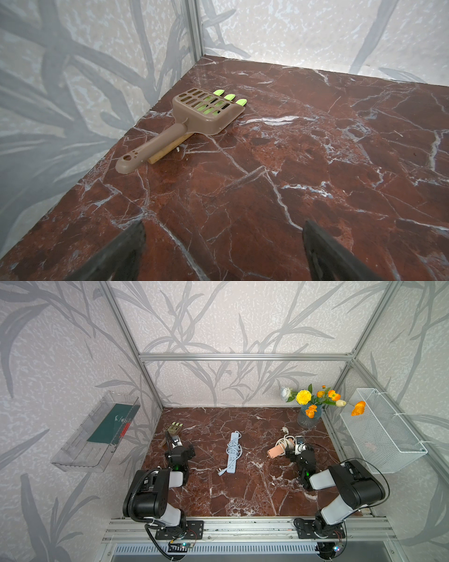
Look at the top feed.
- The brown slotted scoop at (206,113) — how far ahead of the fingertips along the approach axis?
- Roughly 14.3 cm.
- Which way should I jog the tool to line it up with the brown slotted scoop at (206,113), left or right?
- It's left for the brown slotted scoop at (206,113).
